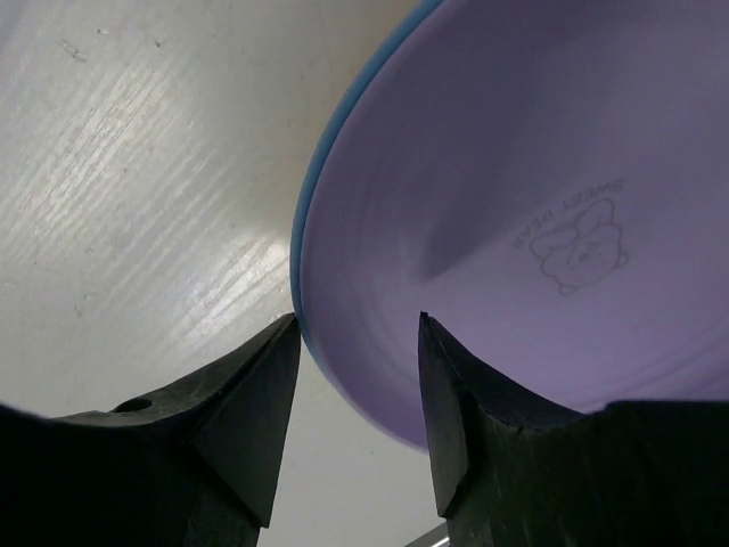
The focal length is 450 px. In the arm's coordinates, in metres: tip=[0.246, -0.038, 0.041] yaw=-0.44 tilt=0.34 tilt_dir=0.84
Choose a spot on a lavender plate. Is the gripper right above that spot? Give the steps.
Lavender plate: pixel (513, 171)
Going straight down, the gripper lands at: (356, 311)
Offset right in the picture ≈ 0.051 m
Offset up in the picture ≈ 0.046 m
Picture right, in the arm's axes = (cos(yaw), sin(yaw)) = (cos(-0.44), sin(-0.44)) = (0.905, -0.426)
Picture up, in the arm's axes = (-sin(yaw), cos(yaw)) = (0.426, 0.905)
Move = offset right * picture right + offset up * picture up = 0.051 * (0.905, -0.426) + 0.046 * (0.426, 0.905) = (0.066, 0.020) m
Goal = tip + move = (0.246, -0.038) + (0.066, 0.020) = (0.312, -0.018) m
Distance to move = sqrt(0.066^2 + 0.020^2) = 0.069 m
Lined up (within 0.02 m)? 0.069 >= 0.02, so no
